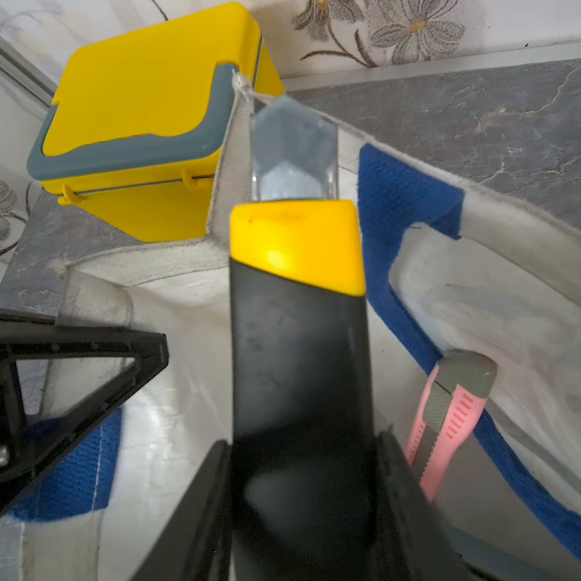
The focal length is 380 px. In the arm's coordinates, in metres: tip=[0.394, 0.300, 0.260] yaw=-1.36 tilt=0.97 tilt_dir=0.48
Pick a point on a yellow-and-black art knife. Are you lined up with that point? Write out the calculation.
Yellow-and-black art knife: at (299, 329)
Spot straight below the gripper: (298, 465)
Gap right in the picture ≈ 0.010 m
Gap up in the picture ≈ 0.026 m
Picture right, in the arm's axes = (cos(yaw), sin(yaw)) = (cos(-1.36), sin(-1.36)) = (0.209, -0.978)
Picture up, in the arm's axes = (-sin(yaw), cos(yaw)) = (0.978, 0.209)
Move = gap right * picture right + gap up * picture up = 0.010 * (0.209, -0.978) + 0.026 * (0.978, 0.209) = (0.028, -0.004) m
Goal = tip + move = (0.394, 0.300) + (0.028, -0.004) = (0.422, 0.296) m
Distance to move = sqrt(0.028^2 + (-0.004)^2) = 0.028 m
Lined up (within 0.02 m)? 0.028 >= 0.02, so no
